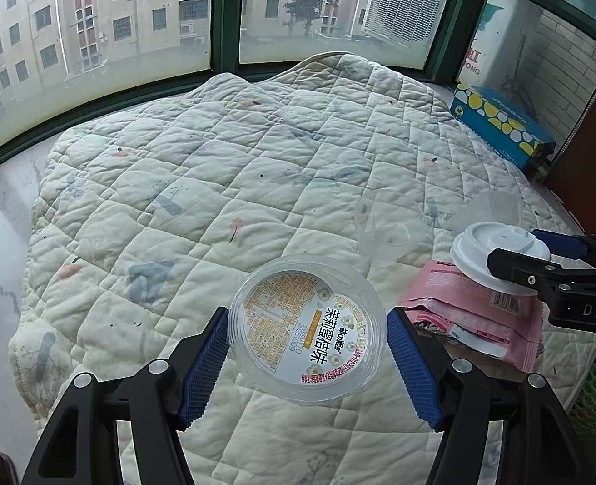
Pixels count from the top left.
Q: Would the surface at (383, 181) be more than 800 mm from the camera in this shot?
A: No
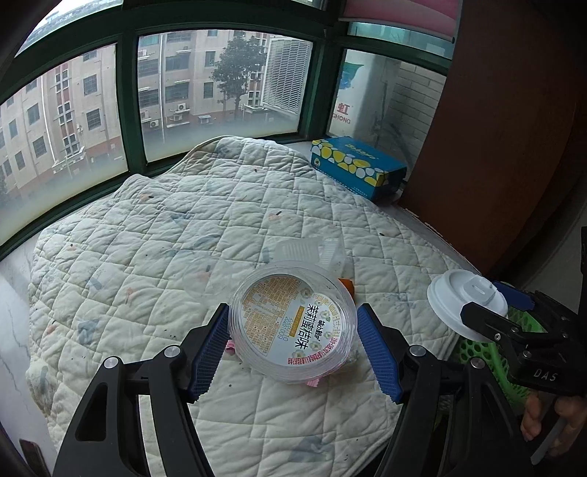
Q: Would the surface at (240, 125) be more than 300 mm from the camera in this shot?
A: Yes
